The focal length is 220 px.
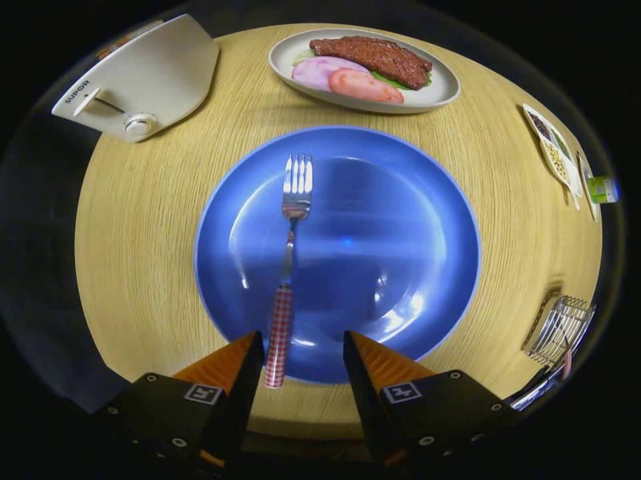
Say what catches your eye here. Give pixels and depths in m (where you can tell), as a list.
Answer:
- wire cutlery holder (562, 328)
- fork (290, 260): 0.161 m
- big blue plate (392, 247): 0.161 m
- round table (151, 219): 0.175 m

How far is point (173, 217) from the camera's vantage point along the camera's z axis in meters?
0.174

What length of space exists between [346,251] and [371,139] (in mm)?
99

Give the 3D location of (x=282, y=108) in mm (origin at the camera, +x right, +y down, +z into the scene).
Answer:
(-33, -146, 172)

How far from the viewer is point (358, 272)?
16.2 centimetres

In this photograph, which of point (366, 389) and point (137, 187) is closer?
point (366, 389)

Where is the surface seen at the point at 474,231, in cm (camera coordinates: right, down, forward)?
(11.6, -0.9, 13.5)

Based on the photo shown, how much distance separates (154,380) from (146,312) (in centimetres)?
18.1

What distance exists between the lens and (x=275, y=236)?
0.534ft

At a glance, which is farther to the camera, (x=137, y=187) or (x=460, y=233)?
(x=137, y=187)

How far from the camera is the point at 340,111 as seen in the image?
170 mm

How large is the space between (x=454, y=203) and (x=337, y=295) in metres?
0.121

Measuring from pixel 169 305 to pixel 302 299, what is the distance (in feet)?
0.472

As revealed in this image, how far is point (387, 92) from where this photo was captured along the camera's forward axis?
0.156 metres

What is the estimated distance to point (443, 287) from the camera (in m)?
0.153

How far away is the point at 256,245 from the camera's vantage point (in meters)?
0.163

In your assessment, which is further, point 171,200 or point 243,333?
point 171,200

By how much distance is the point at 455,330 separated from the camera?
0.162 m
